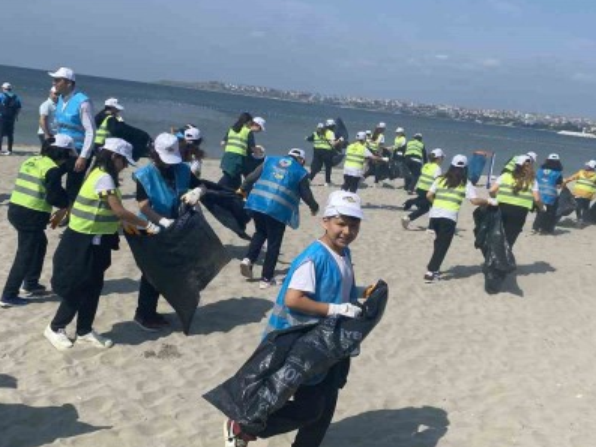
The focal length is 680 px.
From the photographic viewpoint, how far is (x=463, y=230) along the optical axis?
14.4 m

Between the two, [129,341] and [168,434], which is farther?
[129,341]

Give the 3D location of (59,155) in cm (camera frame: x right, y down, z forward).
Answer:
(-221, -63, 631)

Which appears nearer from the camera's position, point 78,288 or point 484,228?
point 78,288

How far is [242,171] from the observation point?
11.9 meters

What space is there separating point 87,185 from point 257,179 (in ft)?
10.6

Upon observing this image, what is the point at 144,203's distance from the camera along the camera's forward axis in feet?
20.1

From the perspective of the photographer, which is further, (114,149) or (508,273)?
(508,273)

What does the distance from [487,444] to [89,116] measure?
18.4ft

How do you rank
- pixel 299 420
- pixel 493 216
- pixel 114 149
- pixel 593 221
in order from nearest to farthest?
pixel 299 420, pixel 114 149, pixel 493 216, pixel 593 221

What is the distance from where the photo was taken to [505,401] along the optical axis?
5808 mm

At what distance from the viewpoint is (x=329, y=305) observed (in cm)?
383

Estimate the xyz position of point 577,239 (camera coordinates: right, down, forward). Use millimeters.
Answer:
(6054, 342, 14502)

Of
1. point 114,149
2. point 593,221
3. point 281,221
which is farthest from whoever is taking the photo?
point 593,221

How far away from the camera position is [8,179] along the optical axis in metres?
14.2

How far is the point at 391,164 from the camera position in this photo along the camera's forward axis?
19292 millimetres

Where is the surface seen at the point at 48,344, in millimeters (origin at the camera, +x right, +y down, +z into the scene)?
(-2152, 1043, 5925)

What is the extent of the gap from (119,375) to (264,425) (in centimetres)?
204

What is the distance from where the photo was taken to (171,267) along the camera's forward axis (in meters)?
6.30

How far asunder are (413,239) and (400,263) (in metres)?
2.23

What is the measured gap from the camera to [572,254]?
42.2 ft

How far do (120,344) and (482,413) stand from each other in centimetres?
320

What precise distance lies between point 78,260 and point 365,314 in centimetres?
275
